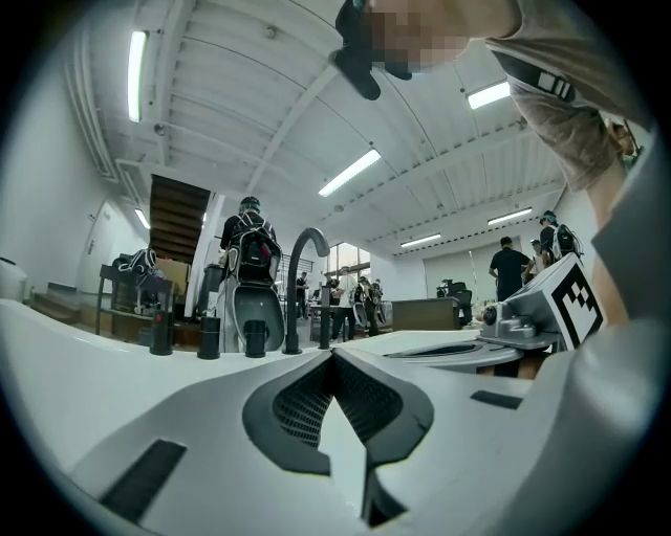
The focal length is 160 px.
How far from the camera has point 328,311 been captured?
0.46 meters

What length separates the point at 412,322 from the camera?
3.617 feet

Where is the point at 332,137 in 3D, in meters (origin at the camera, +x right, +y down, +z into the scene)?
(-0.044, -1.803, 1.814)

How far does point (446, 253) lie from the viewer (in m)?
4.83

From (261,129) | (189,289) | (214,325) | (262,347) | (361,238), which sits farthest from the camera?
(361,238)

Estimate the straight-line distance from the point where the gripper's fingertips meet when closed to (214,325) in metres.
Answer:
0.29

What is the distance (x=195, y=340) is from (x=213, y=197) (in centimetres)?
272.4

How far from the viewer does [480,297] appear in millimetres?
3961

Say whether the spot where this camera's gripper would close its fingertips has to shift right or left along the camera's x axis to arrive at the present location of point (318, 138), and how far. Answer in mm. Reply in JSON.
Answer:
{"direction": "left", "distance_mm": 256}

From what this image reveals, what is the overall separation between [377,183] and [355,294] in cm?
214.3

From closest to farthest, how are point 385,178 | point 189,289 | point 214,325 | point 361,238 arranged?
1. point 214,325
2. point 189,289
3. point 385,178
4. point 361,238

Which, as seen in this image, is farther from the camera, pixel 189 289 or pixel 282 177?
pixel 282 177

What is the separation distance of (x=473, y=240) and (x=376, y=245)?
131.20 inches

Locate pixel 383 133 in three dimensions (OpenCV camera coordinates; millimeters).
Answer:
(632, -1818, 1700)

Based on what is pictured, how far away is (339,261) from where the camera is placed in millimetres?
5444

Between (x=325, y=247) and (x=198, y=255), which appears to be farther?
(x=198, y=255)

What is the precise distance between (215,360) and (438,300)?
1.21m

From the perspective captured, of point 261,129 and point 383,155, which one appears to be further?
point 383,155

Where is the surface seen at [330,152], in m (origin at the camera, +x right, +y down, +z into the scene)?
(-0.079, -1.743, 2.059)

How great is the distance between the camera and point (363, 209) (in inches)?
137.87

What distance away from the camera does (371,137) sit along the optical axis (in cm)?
178.1

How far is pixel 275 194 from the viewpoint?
295.6 cm

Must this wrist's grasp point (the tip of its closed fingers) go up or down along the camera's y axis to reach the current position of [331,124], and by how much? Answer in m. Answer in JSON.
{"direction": "up", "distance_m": 1.908}

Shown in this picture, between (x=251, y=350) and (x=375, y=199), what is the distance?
3075 mm

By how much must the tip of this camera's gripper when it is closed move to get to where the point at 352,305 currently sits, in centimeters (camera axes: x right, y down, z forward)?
(31.2, 65.5, 287.5)

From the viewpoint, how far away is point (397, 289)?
5467mm

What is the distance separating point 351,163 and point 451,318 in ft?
6.99
